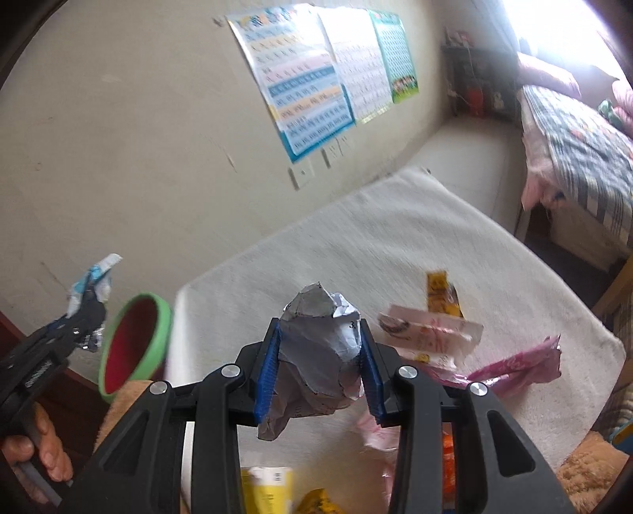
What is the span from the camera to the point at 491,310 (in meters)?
0.222

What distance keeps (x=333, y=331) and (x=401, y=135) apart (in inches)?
56.41

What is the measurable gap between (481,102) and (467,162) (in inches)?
42.65

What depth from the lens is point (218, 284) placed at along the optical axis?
0.398m

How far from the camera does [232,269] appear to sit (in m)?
0.410

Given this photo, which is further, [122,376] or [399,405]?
[122,376]

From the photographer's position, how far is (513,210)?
0.823m

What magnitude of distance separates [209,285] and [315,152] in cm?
64.9

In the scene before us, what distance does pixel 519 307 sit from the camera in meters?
0.208

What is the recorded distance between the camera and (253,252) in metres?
0.424

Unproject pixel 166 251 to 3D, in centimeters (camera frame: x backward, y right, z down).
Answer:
(-57.5, -41.3, -4.1)

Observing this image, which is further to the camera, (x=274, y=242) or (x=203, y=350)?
(x=274, y=242)

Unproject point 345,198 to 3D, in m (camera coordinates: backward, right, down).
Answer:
(-0.444, 0.055, -0.127)

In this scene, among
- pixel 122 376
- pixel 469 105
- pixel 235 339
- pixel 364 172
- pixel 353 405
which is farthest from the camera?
pixel 469 105

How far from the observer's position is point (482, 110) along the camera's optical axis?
149.4 centimetres

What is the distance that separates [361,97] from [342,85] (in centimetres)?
13.5

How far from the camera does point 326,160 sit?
2.901 feet

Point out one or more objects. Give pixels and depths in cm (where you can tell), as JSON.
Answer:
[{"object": "crumpled grey paper", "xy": [321, 356], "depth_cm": 9.6}, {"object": "yellow packet", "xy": [269, 486]}]
